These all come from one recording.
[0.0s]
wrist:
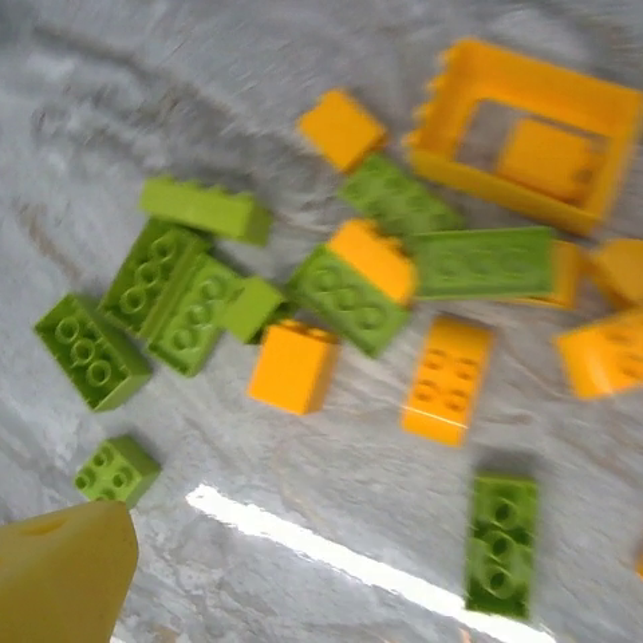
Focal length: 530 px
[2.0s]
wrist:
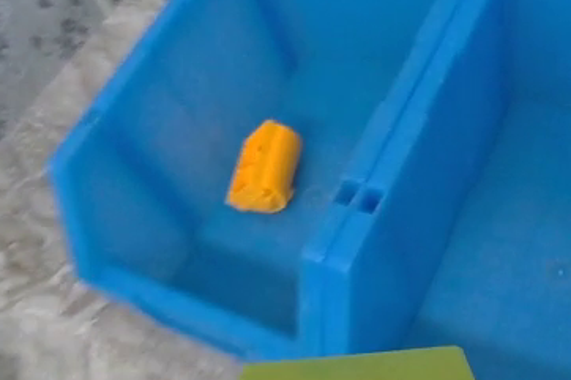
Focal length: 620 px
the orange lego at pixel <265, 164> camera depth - 36.4 centimeters
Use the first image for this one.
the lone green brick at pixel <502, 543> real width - 3.2 centimeters
